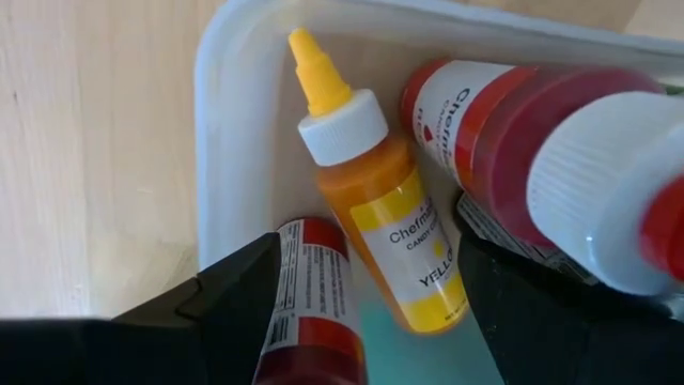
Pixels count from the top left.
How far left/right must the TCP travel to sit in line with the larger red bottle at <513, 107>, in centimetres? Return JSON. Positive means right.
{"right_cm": 2.3}
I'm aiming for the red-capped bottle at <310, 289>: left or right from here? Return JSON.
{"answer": "left"}
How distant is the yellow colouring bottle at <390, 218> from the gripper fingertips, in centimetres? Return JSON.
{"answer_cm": 1.2}
